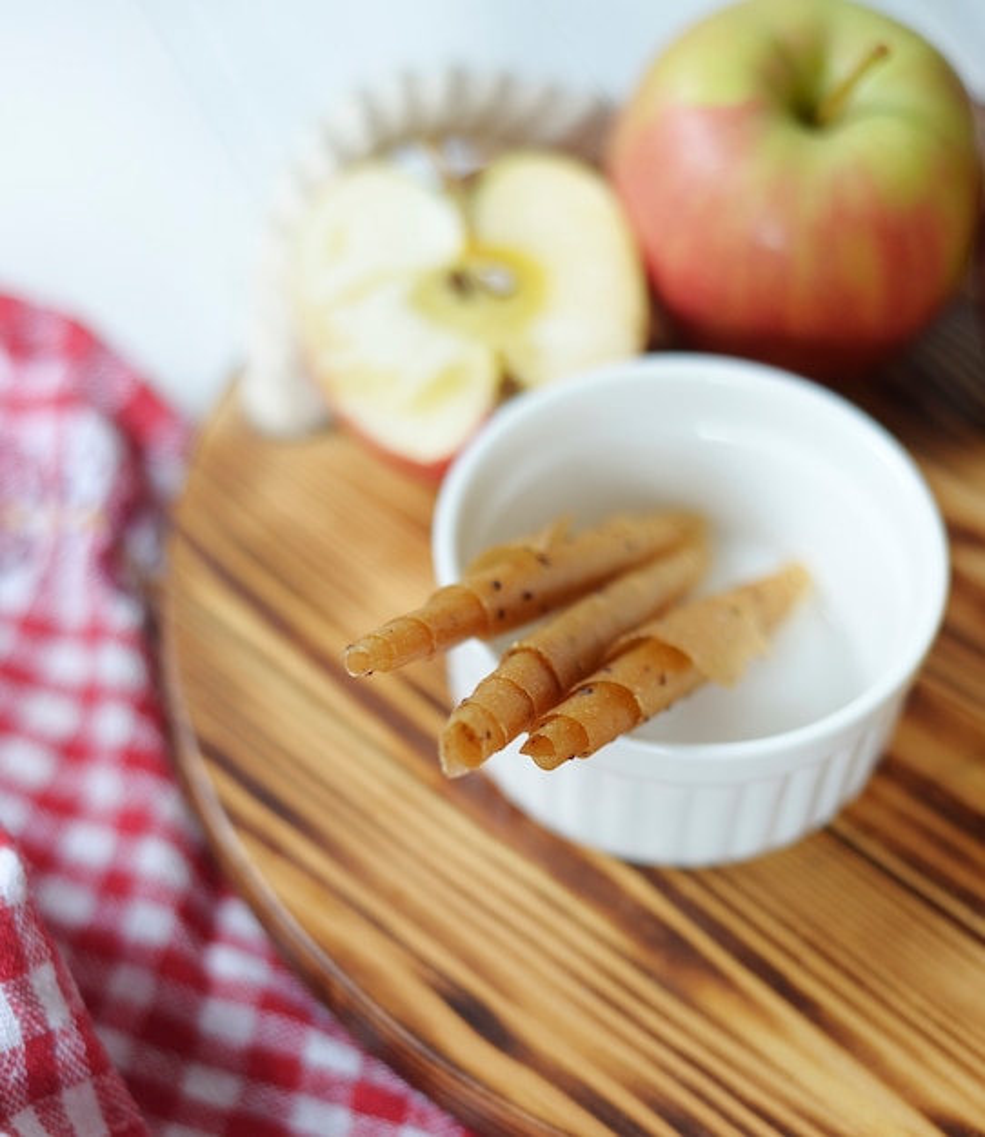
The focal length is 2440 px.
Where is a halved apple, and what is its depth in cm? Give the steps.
Pixel: (462, 293)
Endpoints: (302, 347), (633, 238)
Apparent span = sqrt((633 - 302)^2 + (347 - 238)^2) = 348 px
Real span: about 6.7 cm
Depth = focal length * real span / apparent span = 2440 * 6.7 / 348 = 47.0 cm
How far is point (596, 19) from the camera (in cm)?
62.9
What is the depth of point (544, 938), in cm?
41.0
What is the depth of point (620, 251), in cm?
46.3
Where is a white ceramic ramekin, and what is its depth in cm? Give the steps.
Pixel: (760, 522)
Endpoints: (658, 355), (782, 845)
Apparent span = sqrt((782 - 658)^2 + (845 - 355)^2) = 505 px
Real span: about 9.0 cm
Depth = focal length * real span / apparent span = 2440 * 9.0 / 505 = 43.5 cm
